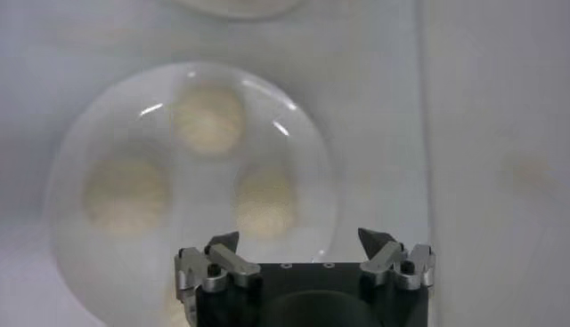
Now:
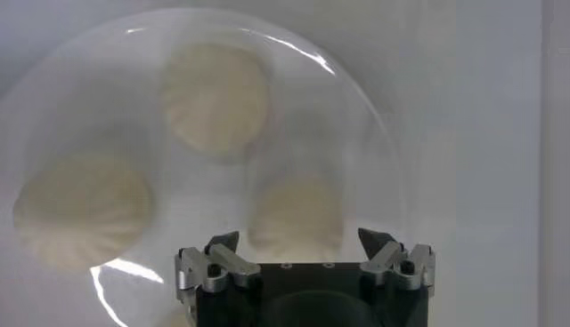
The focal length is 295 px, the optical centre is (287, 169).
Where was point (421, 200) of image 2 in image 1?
[347, 180]
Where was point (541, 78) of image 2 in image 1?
[418, 98]
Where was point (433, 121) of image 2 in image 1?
[351, 128]
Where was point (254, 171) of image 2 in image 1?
[236, 165]
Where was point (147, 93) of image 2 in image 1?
[165, 117]
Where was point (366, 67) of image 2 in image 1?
[305, 95]
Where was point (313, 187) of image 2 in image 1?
[276, 174]
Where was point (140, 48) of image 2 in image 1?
[161, 88]
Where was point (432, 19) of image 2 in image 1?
[346, 62]
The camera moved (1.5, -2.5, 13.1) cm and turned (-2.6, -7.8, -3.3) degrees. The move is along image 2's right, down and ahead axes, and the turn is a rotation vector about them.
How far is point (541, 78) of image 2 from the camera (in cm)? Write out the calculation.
In image 1: (418, 98)
Lens distortion: small
Without the rotation = (418, 98) rotated by (2.6, 7.8, 3.3) degrees = (476, 87)
Shift in x = 476 - 541 = -65 px
Pixels from centre = 476 - 287 = 189 px
Depth = (focal length * move right - pixels from centre * move ahead) / shift = (295 * 1.5 - 189 * 13.1) / (-65) = (442.5 - 2475.9) / (-65) = -2033.4 / (-65) = 31.3 cm
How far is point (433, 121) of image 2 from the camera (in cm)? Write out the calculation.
In image 1: (351, 128)
Lens distortion: small
Without the rotation = (351, 128) rotated by (2.6, 7.8, 3.3) degrees = (398, 117)
Shift in x = 398 - 433 = -35 px
Pixels from centre = 398 - 287 = 111 px
Depth = (focal length * move right - pixels from centre * move ahead) / shift = (295 * 1.5 - 111 * 13.1) / (-35) = (442.5 - 1454.1) / (-35) = -1011.6 / (-35) = 28.9 cm
